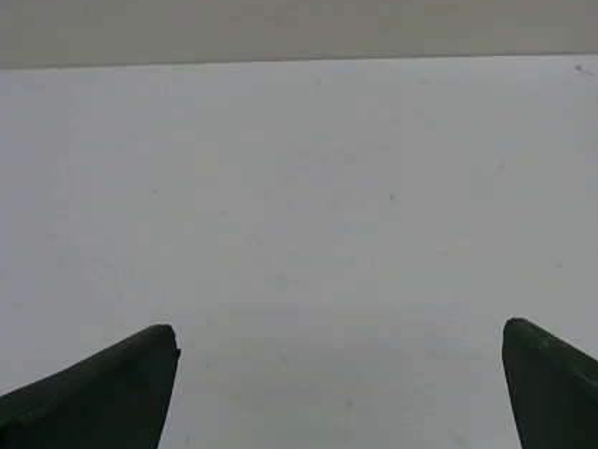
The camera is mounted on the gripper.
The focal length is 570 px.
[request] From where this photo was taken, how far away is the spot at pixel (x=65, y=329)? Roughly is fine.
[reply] 35 centimeters
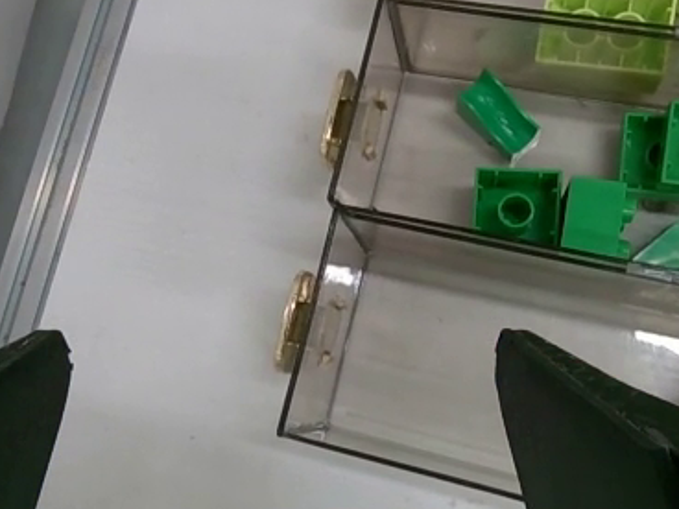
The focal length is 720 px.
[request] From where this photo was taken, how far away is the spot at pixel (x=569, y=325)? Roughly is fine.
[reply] 28 centimeters
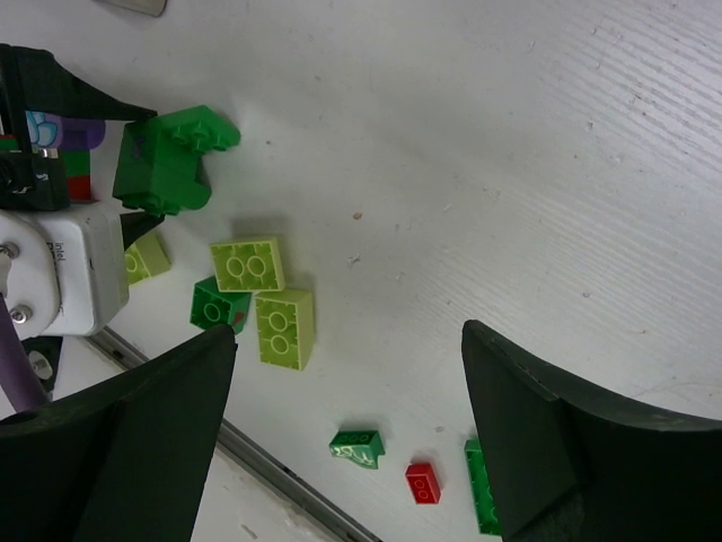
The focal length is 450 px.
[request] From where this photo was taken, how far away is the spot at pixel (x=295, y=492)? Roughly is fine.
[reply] 35 centimeters
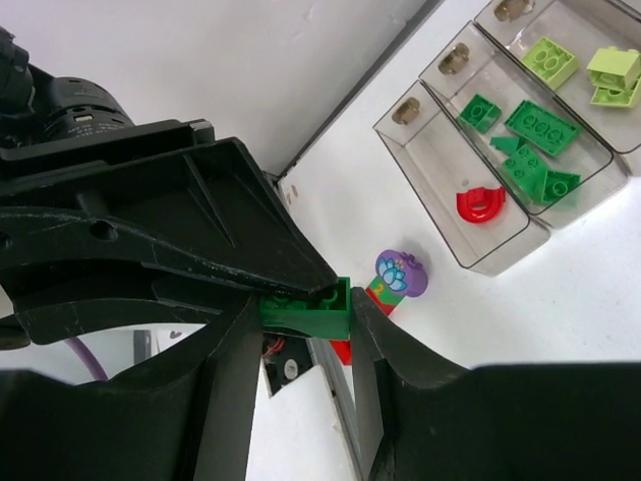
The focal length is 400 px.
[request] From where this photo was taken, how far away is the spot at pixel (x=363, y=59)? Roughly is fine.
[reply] 70 centimeters
